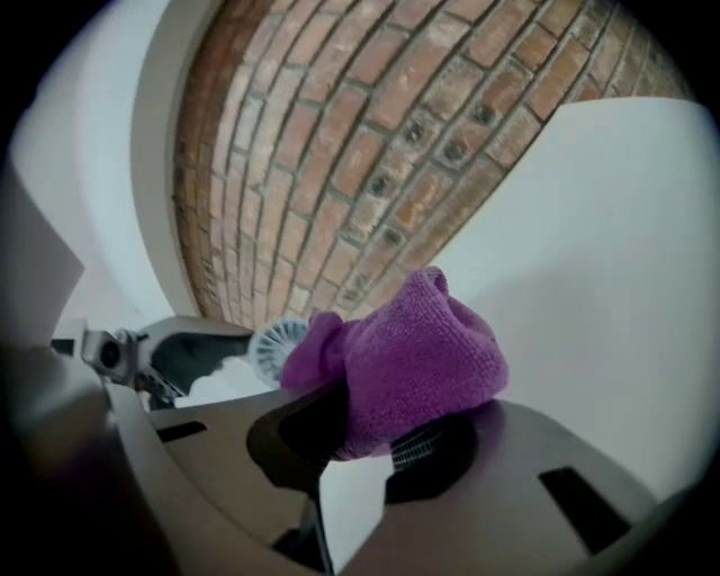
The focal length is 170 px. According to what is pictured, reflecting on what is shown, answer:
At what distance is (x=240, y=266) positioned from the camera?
422 millimetres

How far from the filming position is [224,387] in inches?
34.19

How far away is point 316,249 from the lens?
0.345 m

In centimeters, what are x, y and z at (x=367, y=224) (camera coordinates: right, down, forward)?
(0.6, -12.1, 29.3)

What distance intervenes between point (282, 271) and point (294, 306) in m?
0.123

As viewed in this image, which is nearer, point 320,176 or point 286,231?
point 320,176

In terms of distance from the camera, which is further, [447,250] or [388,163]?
[447,250]

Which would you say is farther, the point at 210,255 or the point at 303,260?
the point at 210,255

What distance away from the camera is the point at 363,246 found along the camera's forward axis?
0.323 metres

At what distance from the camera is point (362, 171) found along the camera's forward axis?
238mm

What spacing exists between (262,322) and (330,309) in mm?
324

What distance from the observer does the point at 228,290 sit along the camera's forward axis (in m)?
0.510

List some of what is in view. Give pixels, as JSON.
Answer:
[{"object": "cloth", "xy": [404, 353]}]

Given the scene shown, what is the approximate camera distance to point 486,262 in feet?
0.618

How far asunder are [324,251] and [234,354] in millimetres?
260

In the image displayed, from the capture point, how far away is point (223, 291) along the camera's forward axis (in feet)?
1.717

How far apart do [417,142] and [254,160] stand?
29.5 centimetres

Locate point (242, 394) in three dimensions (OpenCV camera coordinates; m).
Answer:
(-0.832, 0.704, 0.902)
